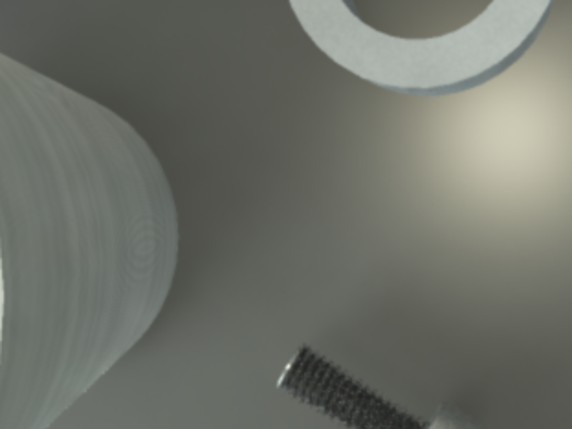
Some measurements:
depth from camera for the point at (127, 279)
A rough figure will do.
~152 millimeters
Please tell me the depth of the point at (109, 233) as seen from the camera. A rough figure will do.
~142 millimeters
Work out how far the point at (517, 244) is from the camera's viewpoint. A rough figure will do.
~170 millimeters
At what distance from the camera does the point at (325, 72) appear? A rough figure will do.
~177 millimeters
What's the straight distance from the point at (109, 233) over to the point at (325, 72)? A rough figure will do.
~58 millimeters
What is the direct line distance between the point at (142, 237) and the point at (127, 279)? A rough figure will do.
~10 millimeters
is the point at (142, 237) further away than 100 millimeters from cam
Yes
